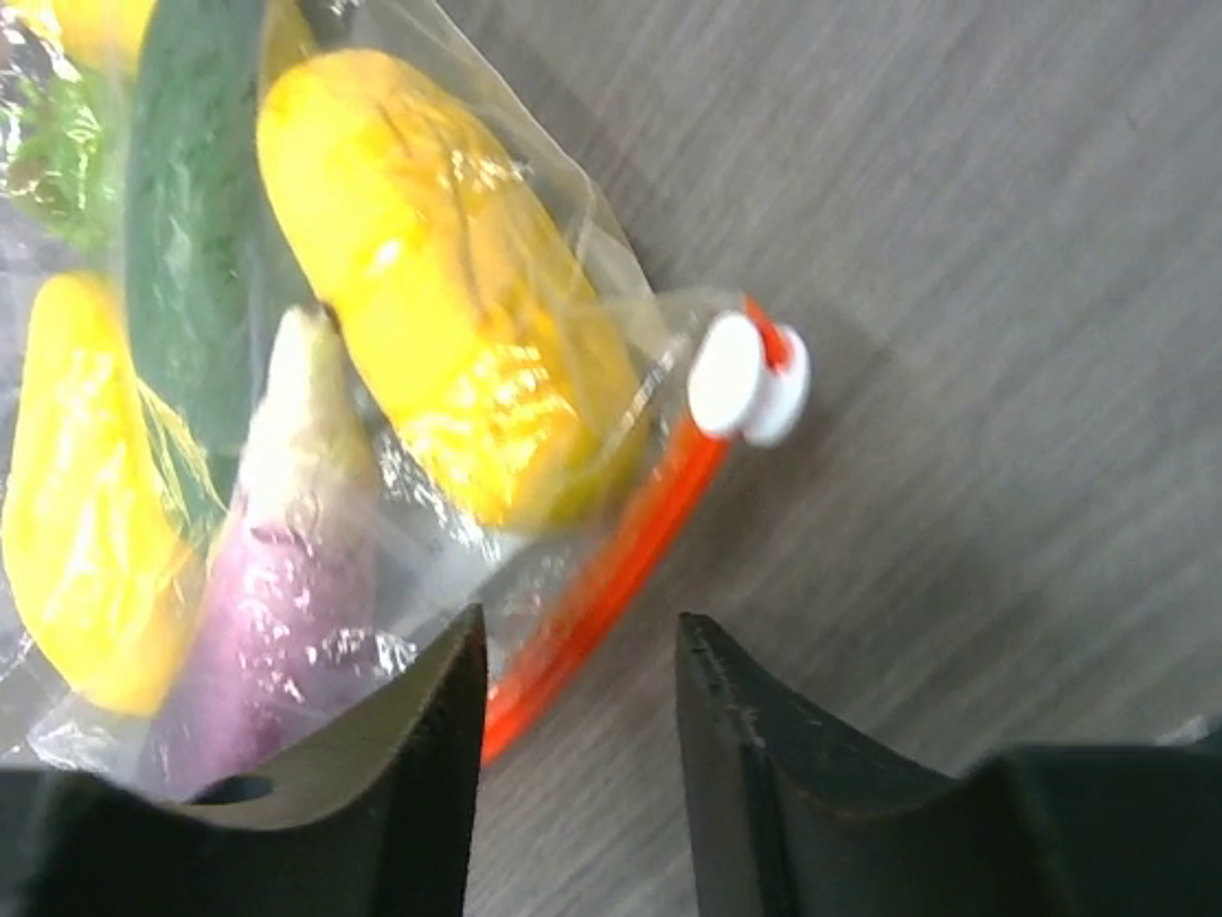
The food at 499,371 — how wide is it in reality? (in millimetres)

41

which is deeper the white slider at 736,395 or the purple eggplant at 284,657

purple eggplant

